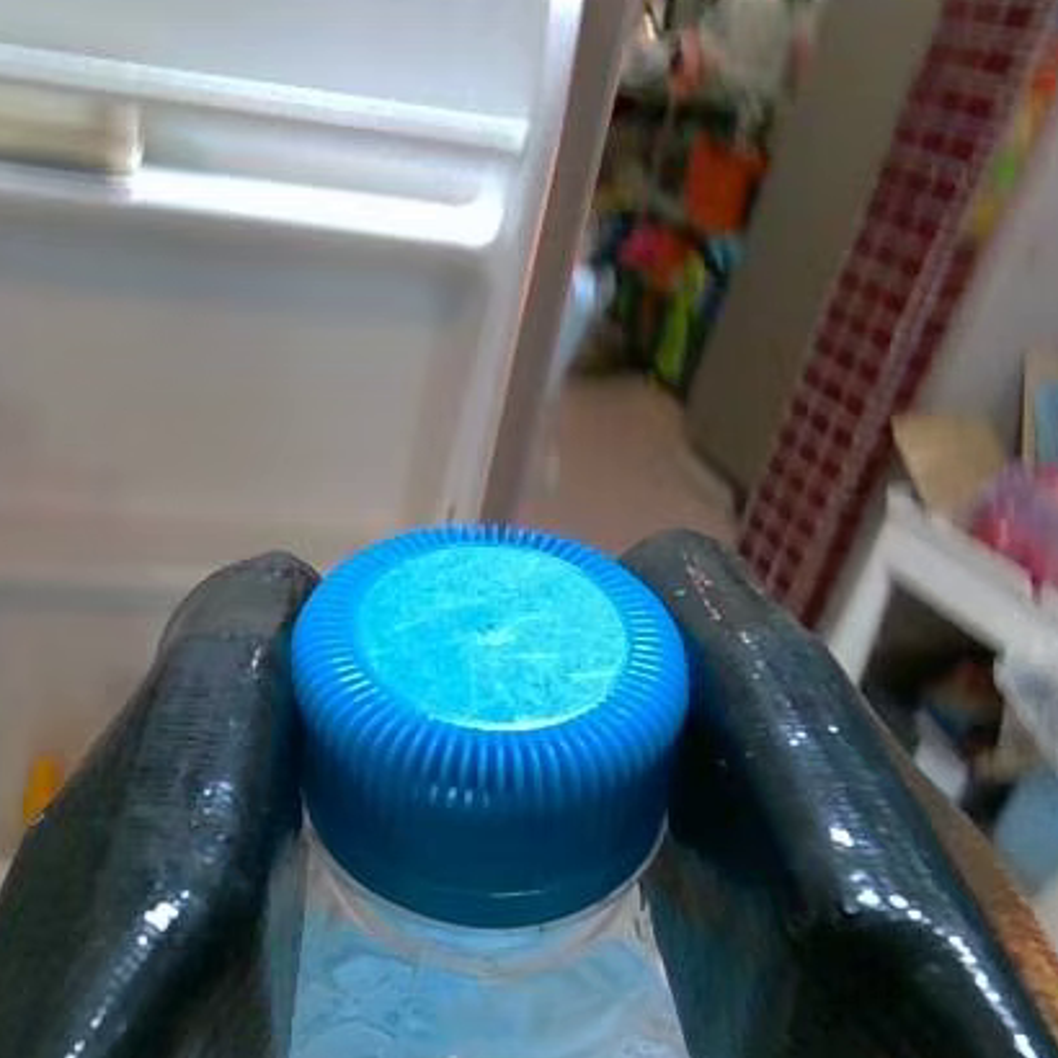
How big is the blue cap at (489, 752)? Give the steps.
Physical size ≈ 3.1 cm
Opposite edges: (489, 527), (489, 925)
Size in the image = 925 - 527 = 398 px
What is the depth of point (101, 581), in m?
0.588
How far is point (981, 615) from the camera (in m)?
1.263
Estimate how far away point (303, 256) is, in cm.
51.4
